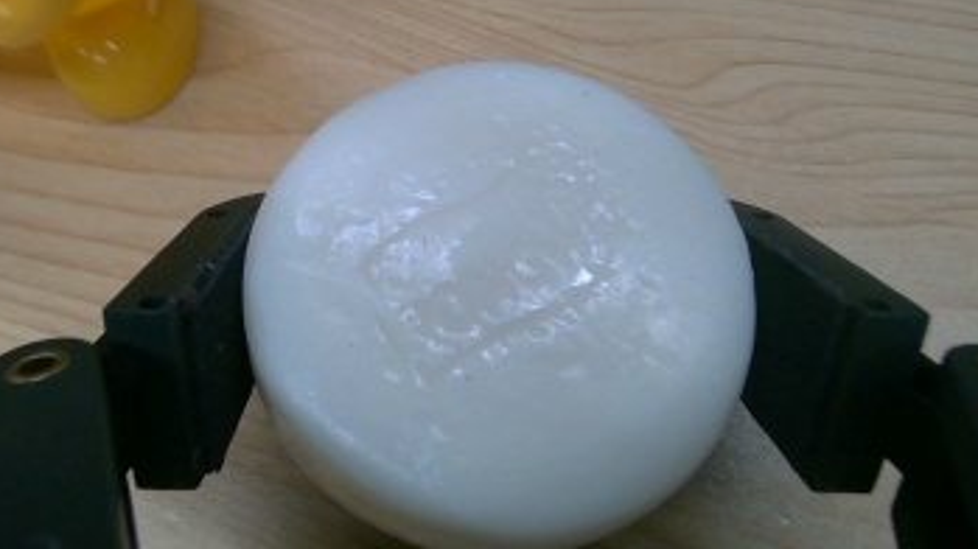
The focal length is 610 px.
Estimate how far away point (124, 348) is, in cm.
6.7
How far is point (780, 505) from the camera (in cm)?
9.3
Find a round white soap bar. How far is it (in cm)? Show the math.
Location: (503, 303)
Opposite edges: (245, 306), (752, 306)
Apparent size = 752 − 245 = 507 px
True size ≈ 6.1 cm
Distance from the camera = focal length × true size ÷ apparent size = 610 × 6.1 ÷ 507 = 7.3 cm
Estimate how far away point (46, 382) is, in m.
0.061
